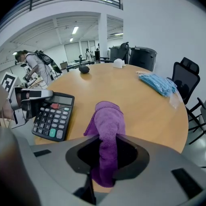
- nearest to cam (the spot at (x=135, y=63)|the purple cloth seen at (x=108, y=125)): The purple cloth seen at (x=108, y=125)
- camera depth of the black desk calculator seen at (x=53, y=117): 145 mm
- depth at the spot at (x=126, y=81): 329 mm
